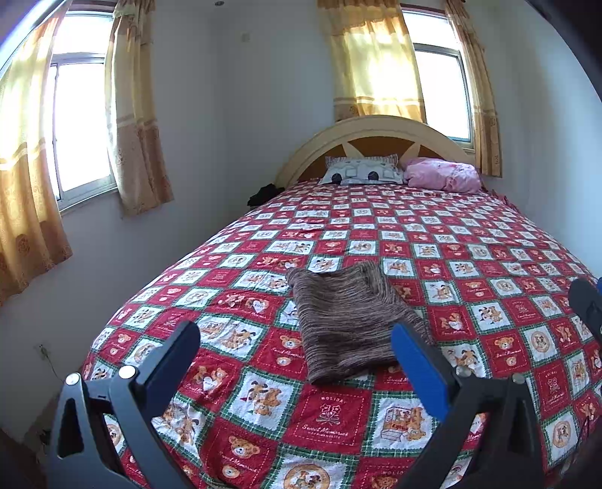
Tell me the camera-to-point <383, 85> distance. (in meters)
Approx. 1.38 meters.
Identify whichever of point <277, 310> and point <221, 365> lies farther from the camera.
Point <277, 310>.
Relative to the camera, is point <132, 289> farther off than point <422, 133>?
No.
